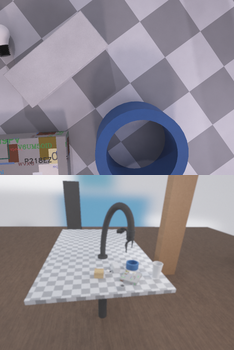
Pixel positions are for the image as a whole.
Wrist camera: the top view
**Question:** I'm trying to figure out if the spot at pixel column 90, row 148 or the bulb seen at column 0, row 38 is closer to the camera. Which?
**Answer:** The bulb seen at column 0, row 38.

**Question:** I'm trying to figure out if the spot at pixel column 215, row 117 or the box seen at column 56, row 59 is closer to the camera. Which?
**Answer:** The box seen at column 56, row 59.

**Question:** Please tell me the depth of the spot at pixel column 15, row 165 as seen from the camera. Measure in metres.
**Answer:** 0.255 metres.

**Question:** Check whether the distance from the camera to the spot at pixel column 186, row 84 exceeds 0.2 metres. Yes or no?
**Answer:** Yes.

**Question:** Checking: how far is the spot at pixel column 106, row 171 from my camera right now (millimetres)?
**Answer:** 235 millimetres.

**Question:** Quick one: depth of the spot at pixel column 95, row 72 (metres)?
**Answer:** 0.271 metres.

